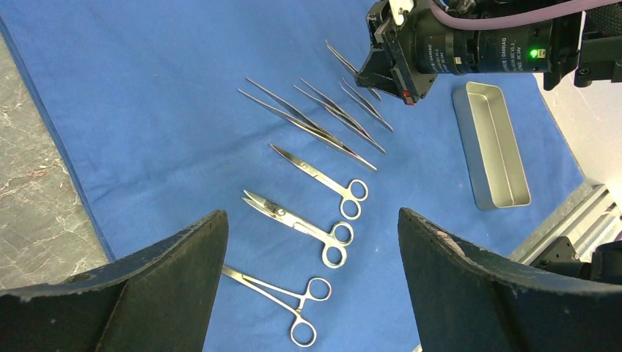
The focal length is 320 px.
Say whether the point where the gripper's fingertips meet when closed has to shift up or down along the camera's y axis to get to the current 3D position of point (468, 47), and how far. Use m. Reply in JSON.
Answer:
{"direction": "up", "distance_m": 0.120}

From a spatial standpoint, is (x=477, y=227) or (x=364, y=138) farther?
(x=477, y=227)

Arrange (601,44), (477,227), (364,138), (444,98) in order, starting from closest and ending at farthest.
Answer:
(601,44)
(364,138)
(477,227)
(444,98)

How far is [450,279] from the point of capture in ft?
0.296

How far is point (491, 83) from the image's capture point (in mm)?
553

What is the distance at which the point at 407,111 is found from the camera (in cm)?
45.7

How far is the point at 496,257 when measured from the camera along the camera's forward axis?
8.9 cm

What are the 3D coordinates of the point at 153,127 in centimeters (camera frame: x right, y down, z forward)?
(-16.2, -4.9, 31.4)

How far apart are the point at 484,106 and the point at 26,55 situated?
0.601m

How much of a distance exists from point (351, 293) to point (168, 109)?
0.914ft

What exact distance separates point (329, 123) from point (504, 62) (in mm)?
205

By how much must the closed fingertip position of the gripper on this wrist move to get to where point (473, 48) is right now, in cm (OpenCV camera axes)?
(12.5, -11.9, 9.8)

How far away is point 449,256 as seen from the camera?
0.297 feet

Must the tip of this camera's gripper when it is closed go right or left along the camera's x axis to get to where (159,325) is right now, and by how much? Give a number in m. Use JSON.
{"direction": "left", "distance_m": 0.039}

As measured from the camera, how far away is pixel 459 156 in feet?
1.567

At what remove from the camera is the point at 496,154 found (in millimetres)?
511

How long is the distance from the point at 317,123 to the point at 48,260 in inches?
11.56

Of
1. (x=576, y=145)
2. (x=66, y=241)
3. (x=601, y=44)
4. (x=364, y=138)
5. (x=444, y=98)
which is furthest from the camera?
(x=576, y=145)

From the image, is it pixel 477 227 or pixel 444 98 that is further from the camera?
pixel 444 98

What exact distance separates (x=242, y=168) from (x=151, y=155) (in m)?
0.088

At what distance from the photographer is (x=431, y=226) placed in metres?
0.116

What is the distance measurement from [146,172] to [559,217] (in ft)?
2.112

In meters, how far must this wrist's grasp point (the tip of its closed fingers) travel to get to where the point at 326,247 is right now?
0.215

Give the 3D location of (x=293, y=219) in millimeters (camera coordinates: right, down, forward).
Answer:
(-25, 47, 349)

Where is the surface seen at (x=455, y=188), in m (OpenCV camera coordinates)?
(0.201, 0.017, 0.457)

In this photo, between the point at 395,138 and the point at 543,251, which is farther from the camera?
the point at 543,251

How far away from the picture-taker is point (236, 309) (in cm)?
30.4
